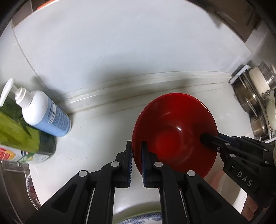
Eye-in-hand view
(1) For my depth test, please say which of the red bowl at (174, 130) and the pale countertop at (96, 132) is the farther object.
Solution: pale countertop
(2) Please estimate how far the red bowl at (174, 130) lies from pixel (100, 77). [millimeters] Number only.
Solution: 166
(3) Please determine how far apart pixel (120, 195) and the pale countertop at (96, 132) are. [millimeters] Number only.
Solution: 150
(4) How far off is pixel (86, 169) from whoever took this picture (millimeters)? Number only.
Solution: 190
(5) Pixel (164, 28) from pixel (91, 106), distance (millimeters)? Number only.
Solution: 227
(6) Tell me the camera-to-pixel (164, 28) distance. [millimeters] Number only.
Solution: 122
